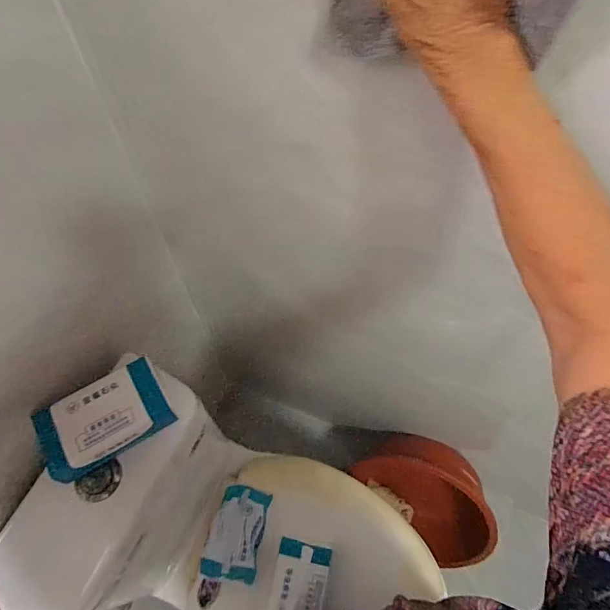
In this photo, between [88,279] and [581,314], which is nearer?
[581,314]

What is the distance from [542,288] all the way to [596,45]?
0.509 feet

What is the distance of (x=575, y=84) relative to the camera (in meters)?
0.283

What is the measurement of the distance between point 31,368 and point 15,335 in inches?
2.47

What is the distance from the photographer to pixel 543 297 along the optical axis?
283mm

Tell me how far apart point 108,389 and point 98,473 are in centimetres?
10.7

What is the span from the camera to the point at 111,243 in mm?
620

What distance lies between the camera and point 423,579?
2.654 ft

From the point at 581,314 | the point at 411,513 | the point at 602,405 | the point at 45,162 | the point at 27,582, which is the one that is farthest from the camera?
the point at 411,513

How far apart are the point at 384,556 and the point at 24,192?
2.830 feet

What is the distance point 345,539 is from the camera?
0.877m

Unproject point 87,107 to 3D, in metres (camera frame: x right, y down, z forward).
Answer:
(-0.247, -0.224, 0.489)

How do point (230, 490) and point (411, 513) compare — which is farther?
point (411, 513)

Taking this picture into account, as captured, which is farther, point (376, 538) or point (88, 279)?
point (376, 538)

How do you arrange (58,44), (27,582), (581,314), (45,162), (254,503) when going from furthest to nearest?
(254,503)
(27,582)
(45,162)
(58,44)
(581,314)

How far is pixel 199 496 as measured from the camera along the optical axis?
84.3 centimetres

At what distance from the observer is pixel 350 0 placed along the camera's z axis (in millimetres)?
290

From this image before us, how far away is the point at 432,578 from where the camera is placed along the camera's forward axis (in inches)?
31.72

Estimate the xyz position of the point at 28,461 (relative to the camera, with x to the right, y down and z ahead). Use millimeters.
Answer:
(-352, 200, 550)

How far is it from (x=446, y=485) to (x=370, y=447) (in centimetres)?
22.9

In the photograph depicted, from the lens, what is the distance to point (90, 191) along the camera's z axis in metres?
0.550

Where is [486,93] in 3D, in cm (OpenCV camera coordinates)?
(11.0, -12.8, 25.9)

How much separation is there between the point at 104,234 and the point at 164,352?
34.8 centimetres
